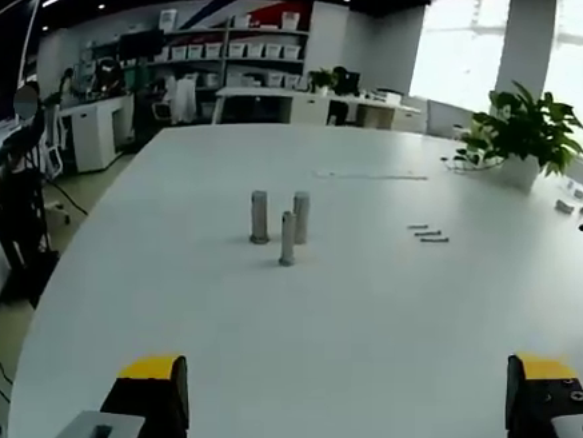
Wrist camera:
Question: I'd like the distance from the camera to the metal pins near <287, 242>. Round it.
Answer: 12 inches.

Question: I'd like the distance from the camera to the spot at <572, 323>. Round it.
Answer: 8 inches.

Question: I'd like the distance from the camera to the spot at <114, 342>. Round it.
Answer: 8 inches.

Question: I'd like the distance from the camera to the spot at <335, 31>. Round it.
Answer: 185 inches.

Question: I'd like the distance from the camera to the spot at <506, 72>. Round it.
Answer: 79 inches.

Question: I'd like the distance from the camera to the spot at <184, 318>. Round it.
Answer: 10 inches.

